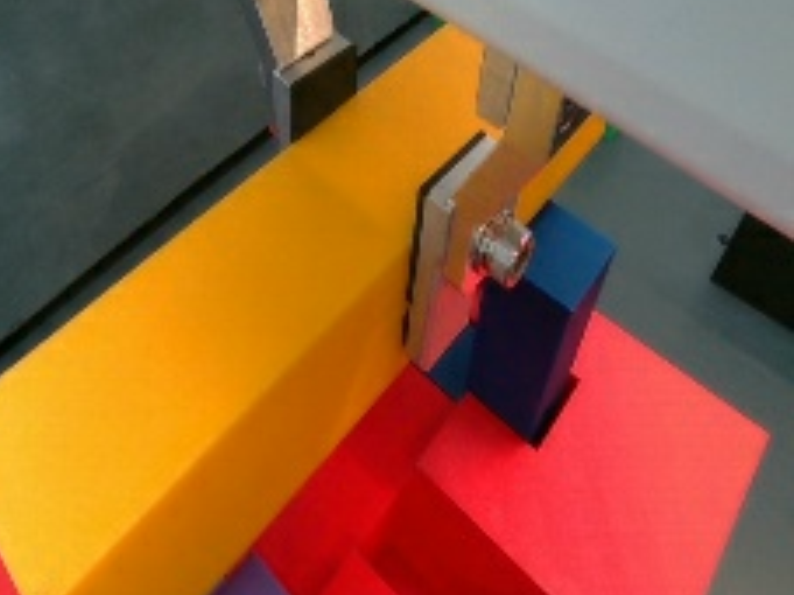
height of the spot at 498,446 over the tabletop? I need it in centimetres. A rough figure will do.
It's 5 centimeters up.

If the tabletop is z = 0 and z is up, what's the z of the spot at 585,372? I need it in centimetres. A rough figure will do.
It's 5 centimeters up.

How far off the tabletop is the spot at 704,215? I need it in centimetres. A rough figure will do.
It's 0 centimeters up.

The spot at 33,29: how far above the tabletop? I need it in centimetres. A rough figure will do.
Its height is 8 centimeters.

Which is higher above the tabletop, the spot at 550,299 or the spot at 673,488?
It's the spot at 550,299.

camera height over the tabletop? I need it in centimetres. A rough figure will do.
It's 23 centimeters up.

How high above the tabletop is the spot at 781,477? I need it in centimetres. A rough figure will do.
Its height is 0 centimeters.

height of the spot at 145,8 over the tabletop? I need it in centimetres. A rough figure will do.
It's 7 centimeters up.

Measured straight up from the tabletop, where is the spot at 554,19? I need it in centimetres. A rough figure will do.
Its height is 20 centimeters.

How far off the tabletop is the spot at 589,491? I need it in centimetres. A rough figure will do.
It's 5 centimeters up.

